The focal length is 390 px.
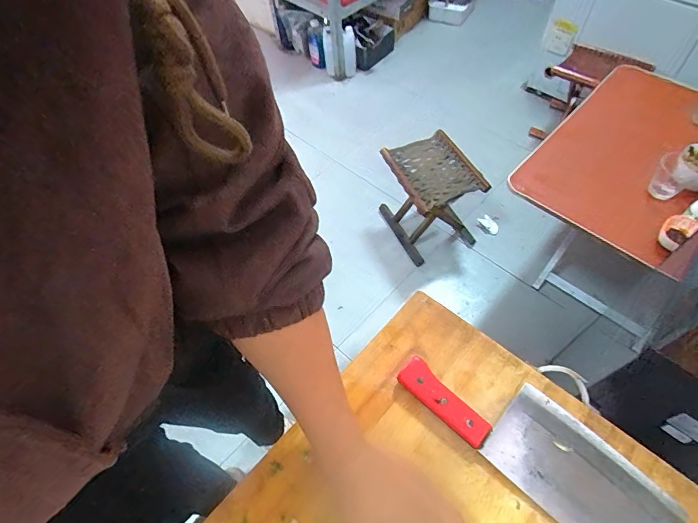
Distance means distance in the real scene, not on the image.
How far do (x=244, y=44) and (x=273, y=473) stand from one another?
0.348 metres

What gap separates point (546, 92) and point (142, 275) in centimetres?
190.6

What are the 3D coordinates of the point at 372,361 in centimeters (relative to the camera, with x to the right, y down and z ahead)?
(2.6, 10.7, 41.5)

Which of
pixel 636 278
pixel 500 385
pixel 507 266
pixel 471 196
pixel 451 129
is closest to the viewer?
pixel 500 385

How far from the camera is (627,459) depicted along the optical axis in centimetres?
34.0

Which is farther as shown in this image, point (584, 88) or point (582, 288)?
point (584, 88)

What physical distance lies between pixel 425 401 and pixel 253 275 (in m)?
0.236

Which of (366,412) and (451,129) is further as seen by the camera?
(451,129)

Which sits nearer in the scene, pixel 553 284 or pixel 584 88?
pixel 553 284

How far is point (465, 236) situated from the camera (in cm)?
136.9

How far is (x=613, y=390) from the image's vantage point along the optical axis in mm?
529

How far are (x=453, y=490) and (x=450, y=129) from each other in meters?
1.947

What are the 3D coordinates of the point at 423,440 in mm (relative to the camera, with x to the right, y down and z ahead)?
(72, 172, 371)

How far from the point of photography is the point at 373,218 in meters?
1.486

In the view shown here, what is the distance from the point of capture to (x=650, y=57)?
1829mm

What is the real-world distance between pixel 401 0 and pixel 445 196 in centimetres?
148.5

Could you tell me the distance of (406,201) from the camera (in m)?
1.402

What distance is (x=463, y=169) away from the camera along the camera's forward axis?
1.176 metres

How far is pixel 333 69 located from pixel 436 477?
1925 millimetres

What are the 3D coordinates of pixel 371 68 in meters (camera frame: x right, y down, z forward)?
(0.114, -0.936, 1.938)

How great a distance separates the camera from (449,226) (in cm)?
138.4

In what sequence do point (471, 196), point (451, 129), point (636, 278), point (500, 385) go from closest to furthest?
point (500, 385), point (636, 278), point (471, 196), point (451, 129)

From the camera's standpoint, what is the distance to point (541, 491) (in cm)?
33.1
